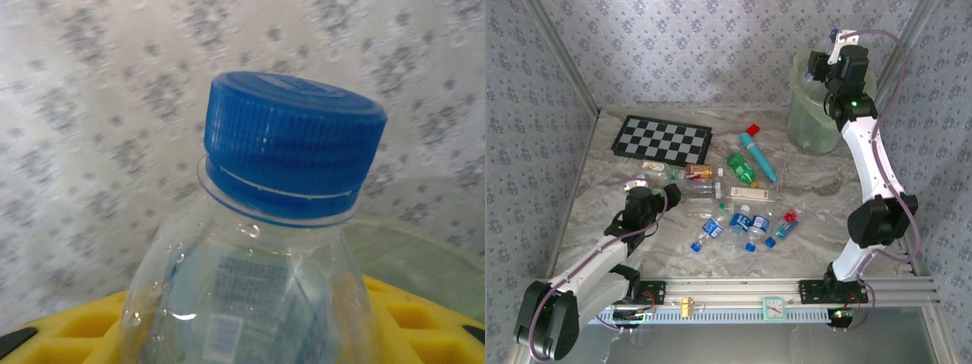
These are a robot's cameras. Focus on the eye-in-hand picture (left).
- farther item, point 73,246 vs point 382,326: point 73,246
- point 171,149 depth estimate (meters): 0.34
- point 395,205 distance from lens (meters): 0.38
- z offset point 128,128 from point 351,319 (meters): 0.26
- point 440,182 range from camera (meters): 0.36
